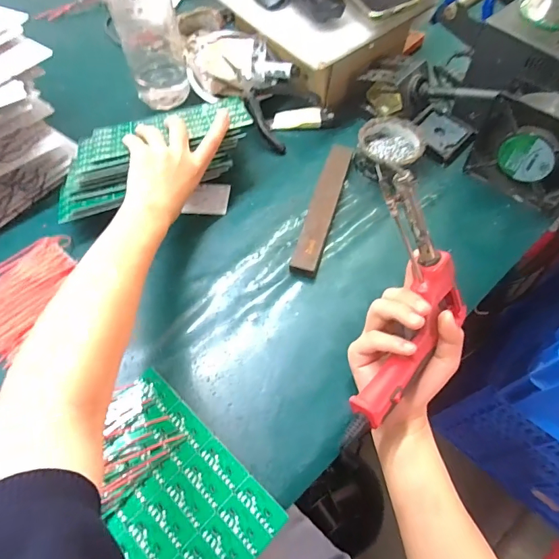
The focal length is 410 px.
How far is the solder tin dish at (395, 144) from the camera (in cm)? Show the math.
Edges: (360, 129), (424, 150)
True size: about 8.8 cm
Apparent size = sqrt((424 - 360)^2 + (150 - 129)^2) = 67 px
Depth = focal length * true size / apparent size = 410 * 8.8 / 67 = 53.9 cm
